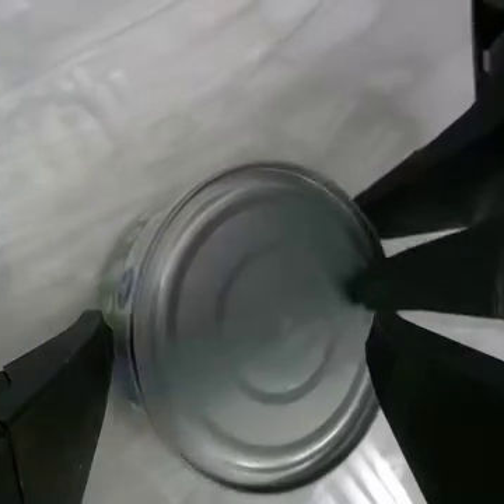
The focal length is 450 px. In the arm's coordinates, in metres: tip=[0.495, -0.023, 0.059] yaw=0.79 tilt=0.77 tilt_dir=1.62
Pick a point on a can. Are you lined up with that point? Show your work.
Can: at (248, 322)
Going straight down, the gripper lands at: (231, 335)
Gap right in the picture ≈ 0.006 m
Gap up in the picture ≈ 0.003 m
Picture right, in the arm's axes = (cos(yaw), sin(yaw)) = (cos(0.79), sin(0.79)) = (0.704, 0.710)
Picture up, in the arm's axes = (-sin(yaw), cos(yaw)) = (-0.710, 0.704)
Move = gap right × picture right + gap up × picture up = 0.006 × (0.704, 0.710) + 0.003 × (-0.710, 0.704) = (0.002, 0.006) m
Goal = tip + move = (0.495, -0.023) + (0.002, 0.006) = (0.497, -0.017) m
Length of the move = √(0.002² + 0.006²) = 0.006 m
Lined up (within 0.02 m)? 0.006 < 0.02, so yes
